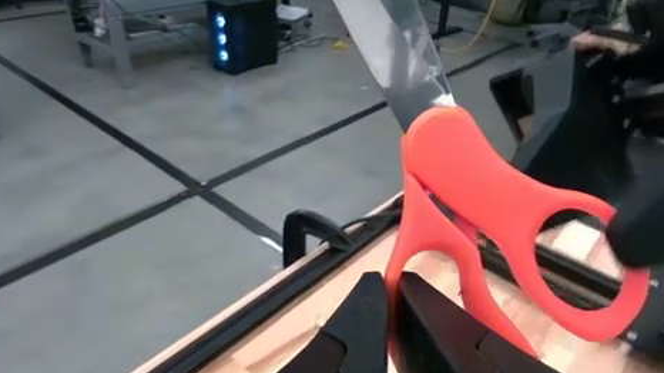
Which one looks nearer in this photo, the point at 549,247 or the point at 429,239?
the point at 429,239

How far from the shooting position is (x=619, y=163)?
0.162 m

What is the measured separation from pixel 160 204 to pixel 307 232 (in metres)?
1.749

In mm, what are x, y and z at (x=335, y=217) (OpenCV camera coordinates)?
(19, 142, 2112)

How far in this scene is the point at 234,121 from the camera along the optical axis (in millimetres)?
2901

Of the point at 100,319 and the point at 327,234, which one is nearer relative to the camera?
the point at 327,234

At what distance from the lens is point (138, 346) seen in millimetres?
1507

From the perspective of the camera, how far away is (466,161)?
0.324 feet

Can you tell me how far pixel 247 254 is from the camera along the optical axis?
189.1cm

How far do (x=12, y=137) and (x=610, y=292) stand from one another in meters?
3.037

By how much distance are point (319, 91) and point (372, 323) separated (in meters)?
3.333

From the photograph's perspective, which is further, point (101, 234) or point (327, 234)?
point (101, 234)

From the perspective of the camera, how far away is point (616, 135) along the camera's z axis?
163 mm

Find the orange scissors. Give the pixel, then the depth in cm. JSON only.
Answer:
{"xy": [492, 218], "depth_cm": 10.0}

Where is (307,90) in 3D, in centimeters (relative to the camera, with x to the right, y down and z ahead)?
(-17.3, -68.1, 335.2)

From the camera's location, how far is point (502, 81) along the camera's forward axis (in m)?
0.213

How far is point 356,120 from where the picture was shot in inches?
117.35

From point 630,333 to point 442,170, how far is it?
1.605 feet
